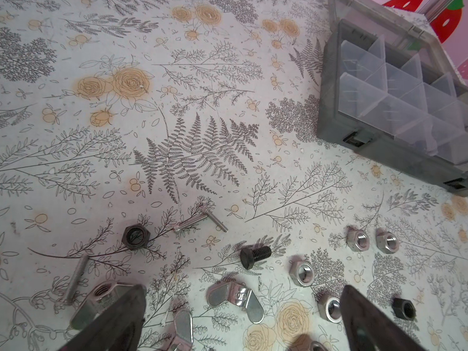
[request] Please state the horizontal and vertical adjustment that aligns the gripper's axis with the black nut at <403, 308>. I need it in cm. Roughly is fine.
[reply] right: 19 and down: 15
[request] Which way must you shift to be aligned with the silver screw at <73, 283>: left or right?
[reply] left
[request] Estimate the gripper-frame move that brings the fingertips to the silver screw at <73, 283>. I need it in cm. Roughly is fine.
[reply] left: 14, down: 6 and forward: 5
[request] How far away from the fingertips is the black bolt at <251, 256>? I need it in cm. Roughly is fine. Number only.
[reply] 10
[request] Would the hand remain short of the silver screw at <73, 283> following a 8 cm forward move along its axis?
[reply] nope
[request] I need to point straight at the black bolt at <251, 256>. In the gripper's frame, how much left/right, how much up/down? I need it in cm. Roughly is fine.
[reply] right: 1 and down: 7
